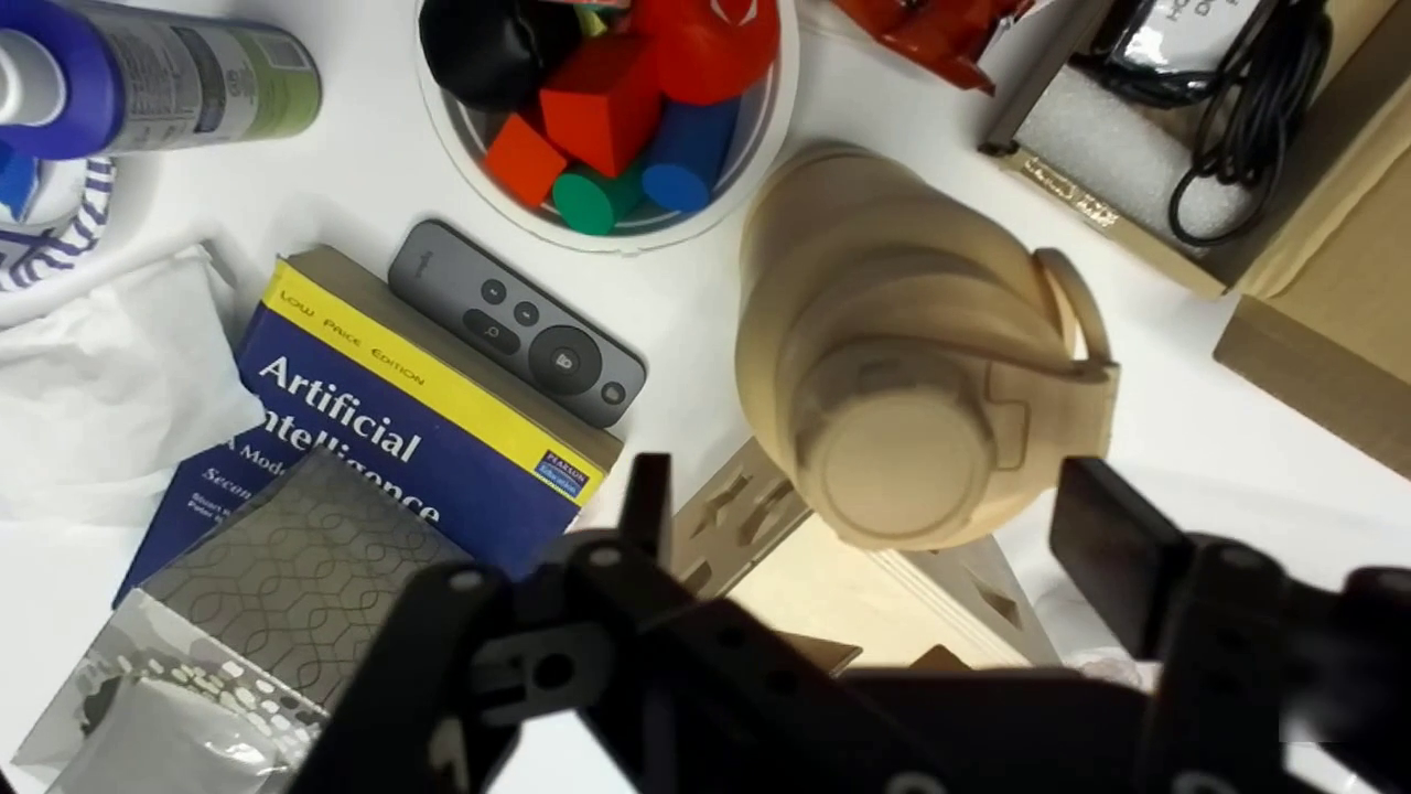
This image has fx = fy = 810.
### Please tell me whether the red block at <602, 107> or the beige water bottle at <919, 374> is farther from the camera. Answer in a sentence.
The red block is the more distant one.

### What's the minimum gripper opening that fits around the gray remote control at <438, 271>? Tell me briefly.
4.5 cm

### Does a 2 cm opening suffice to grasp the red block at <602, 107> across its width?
no

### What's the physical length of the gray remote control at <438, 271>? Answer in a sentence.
I make the gray remote control at <438, 271> about 14.0 cm.

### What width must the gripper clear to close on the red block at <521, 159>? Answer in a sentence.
It measures about 2.9 cm.

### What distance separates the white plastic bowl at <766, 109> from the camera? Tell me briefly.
33.5 cm.

